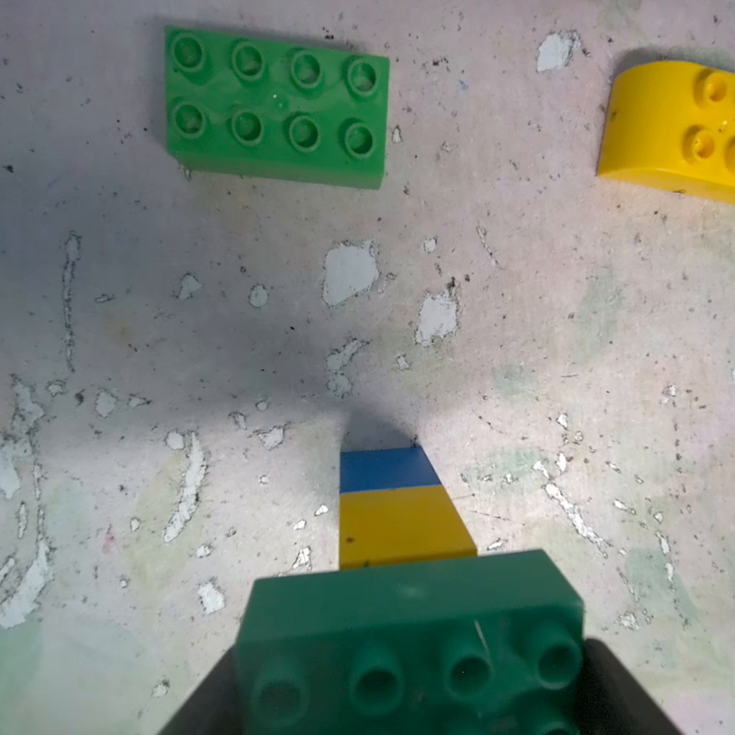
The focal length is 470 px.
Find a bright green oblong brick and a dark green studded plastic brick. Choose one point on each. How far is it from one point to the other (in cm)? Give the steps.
Bright green oblong brick: pixel (276, 119), depth ≈ 13.6 cm
Dark green studded plastic brick: pixel (405, 608), depth ≈ 7.9 cm
Offset in the image plane ≈ 11.3 cm
Depth offset = 13.6 − 7.9 = 5.7 cm
Total distance = √(offset in the image plane² + depth offset²) = √(11.3² + 5.7²) = 12.7 cm
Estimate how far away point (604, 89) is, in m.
0.164
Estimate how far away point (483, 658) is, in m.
0.076
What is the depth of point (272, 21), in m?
0.149
